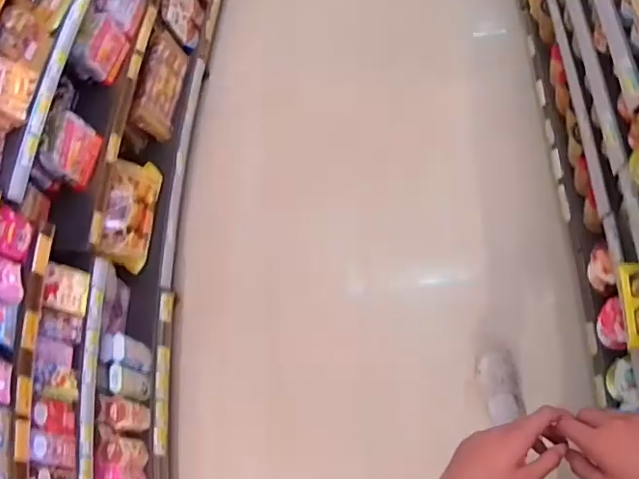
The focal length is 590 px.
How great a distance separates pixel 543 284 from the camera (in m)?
1.634

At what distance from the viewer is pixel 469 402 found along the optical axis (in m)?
1.568

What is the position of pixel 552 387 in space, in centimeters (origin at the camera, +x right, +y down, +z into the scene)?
(58.7, 41.1, 144.6)

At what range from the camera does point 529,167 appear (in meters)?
1.740

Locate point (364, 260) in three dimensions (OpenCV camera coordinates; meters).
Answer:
(0.149, 0.069, 1.993)

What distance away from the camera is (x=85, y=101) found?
68.86 inches

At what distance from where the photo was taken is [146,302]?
185.3cm

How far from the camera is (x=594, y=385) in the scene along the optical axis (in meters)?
1.366

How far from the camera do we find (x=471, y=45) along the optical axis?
6.138ft

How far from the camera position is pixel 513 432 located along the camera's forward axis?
496mm

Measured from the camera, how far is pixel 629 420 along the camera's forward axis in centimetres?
44.9
